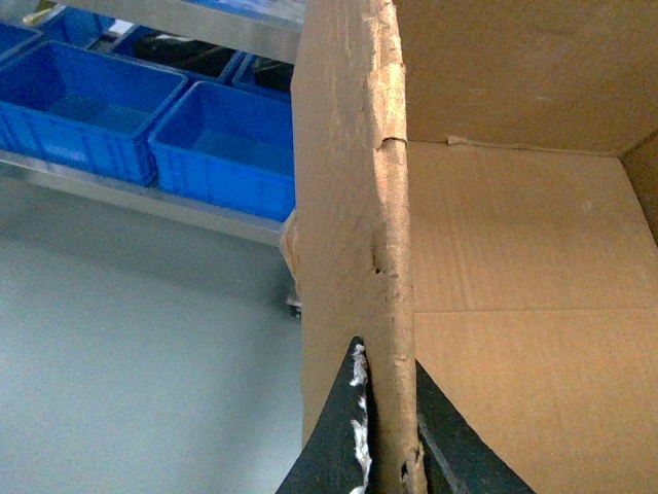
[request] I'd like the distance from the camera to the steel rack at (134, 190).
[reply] 105.5 cm.
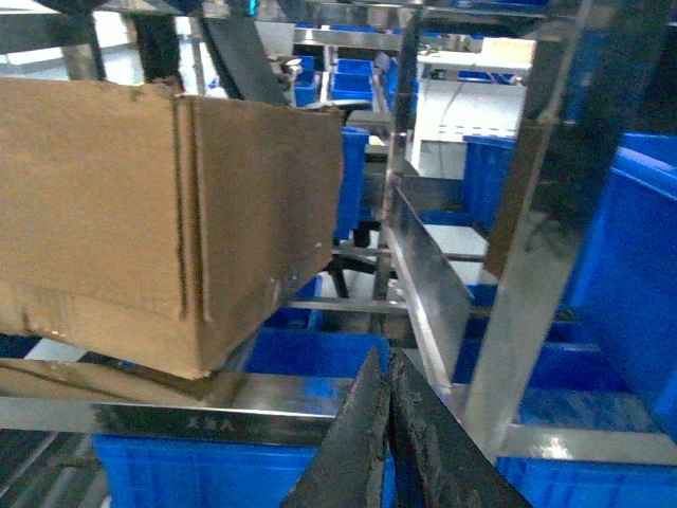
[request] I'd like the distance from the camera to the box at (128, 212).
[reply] 27.2 cm.
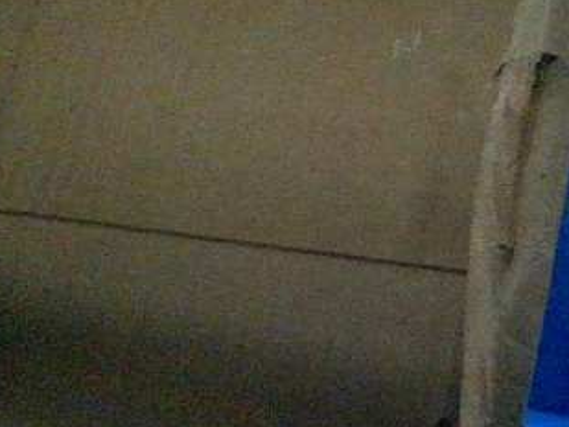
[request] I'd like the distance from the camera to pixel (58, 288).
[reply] 30.5 cm.
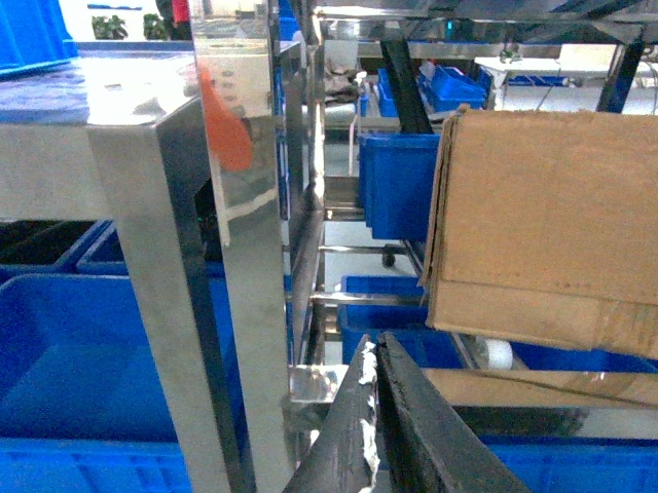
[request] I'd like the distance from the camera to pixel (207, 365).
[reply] 31.6 cm.
